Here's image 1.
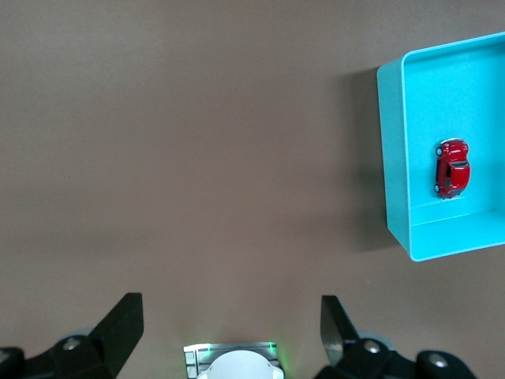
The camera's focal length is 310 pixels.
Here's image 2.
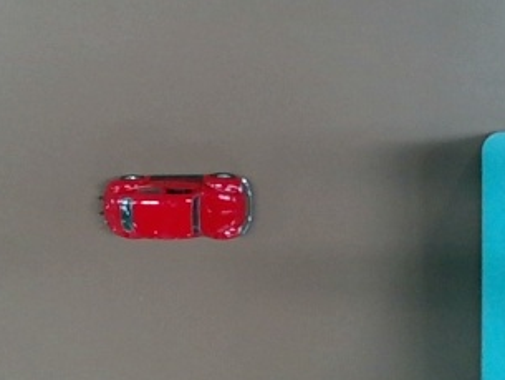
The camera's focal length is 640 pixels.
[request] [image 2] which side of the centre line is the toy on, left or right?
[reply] left
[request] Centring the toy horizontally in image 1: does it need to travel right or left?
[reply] left
